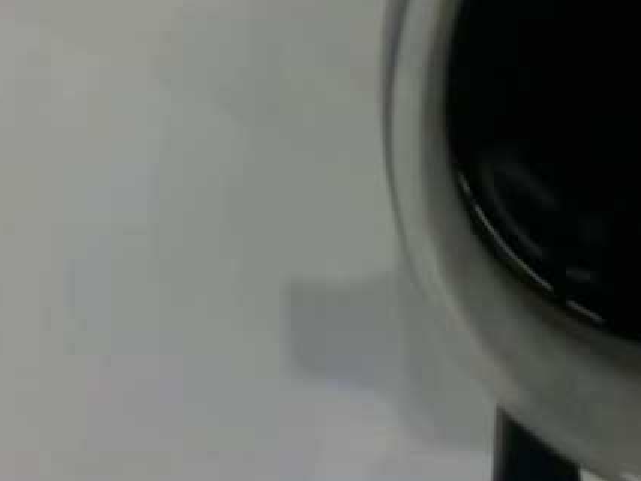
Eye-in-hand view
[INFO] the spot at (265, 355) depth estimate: 217 millimeters
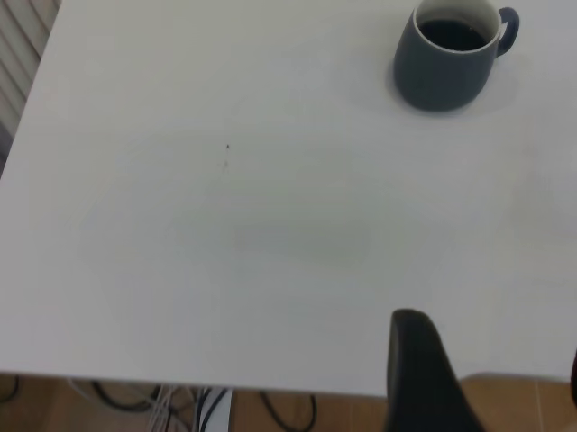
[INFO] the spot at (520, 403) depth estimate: 1353 millimeters
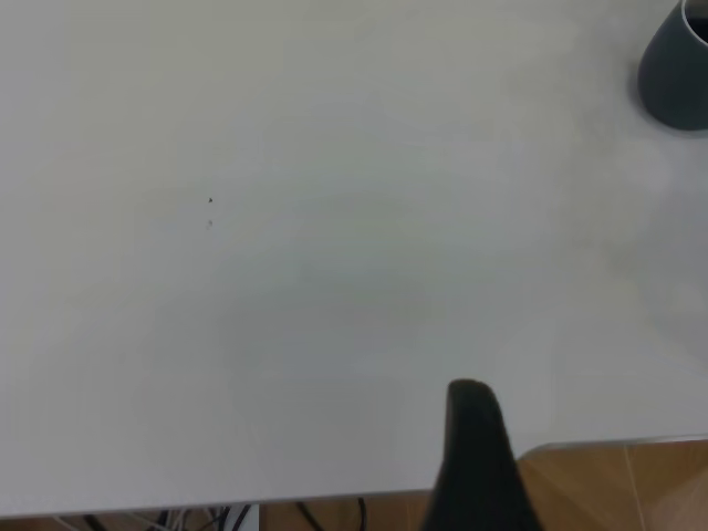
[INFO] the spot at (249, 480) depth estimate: 451 millimeters
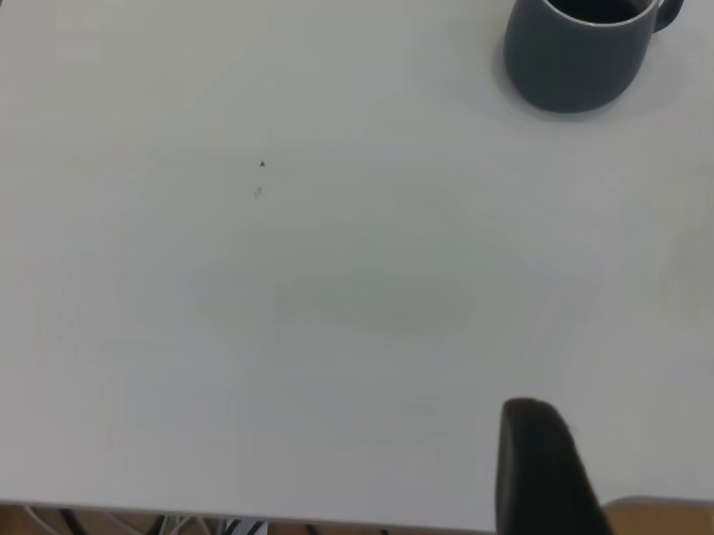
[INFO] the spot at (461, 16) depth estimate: 602 millimeters
